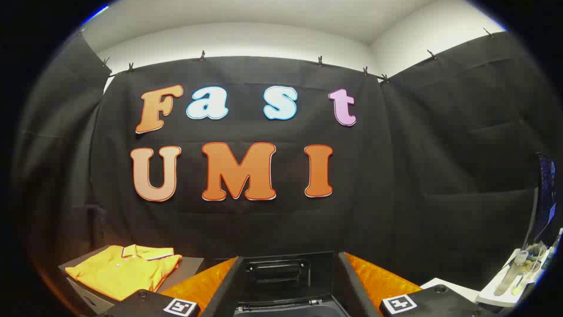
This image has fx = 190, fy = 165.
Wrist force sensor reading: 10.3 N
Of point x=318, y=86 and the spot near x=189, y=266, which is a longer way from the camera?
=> point x=318, y=86
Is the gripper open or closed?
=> Open
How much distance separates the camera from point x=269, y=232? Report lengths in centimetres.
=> about 91.1 cm
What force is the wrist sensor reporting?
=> 10.3 N
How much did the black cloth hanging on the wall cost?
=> Can't tell from the photo
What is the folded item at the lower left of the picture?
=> A yellow shirt
